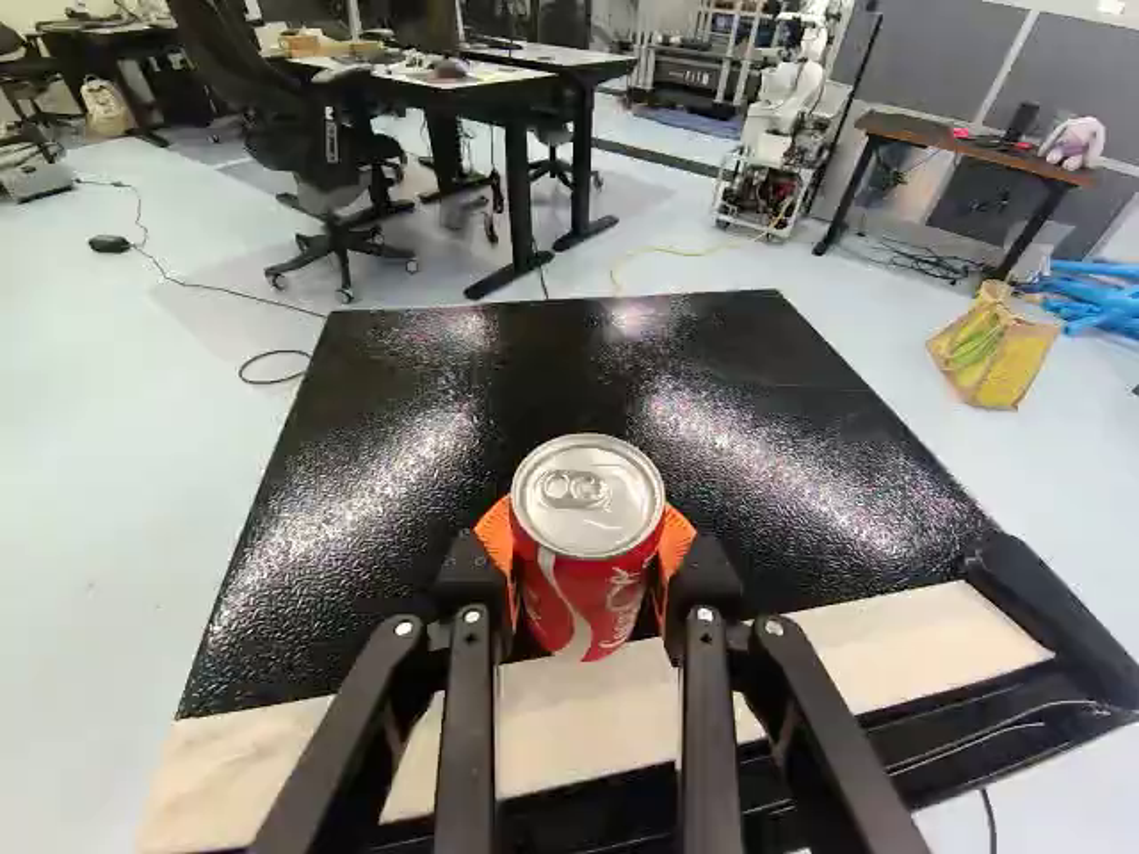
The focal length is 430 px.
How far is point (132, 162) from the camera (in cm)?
301.2
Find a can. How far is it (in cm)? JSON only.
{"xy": [588, 493], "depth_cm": 15.4}
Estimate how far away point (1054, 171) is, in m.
1.788
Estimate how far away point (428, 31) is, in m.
1.678
